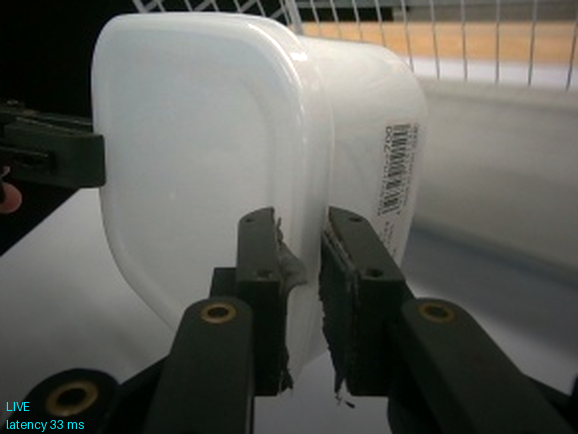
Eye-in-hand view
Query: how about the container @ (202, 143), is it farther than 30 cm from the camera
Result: Nope
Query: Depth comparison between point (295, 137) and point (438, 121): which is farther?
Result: Probably point (438, 121).
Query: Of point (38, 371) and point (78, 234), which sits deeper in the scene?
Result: Point (78, 234) is the more distant one.
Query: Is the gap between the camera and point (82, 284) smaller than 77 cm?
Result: Yep
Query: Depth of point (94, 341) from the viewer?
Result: 34.8 cm or so.
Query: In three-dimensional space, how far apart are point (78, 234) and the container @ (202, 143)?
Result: Around 36.8 cm, point to point.
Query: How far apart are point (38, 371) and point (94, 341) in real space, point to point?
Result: The distance is about 5.3 cm.
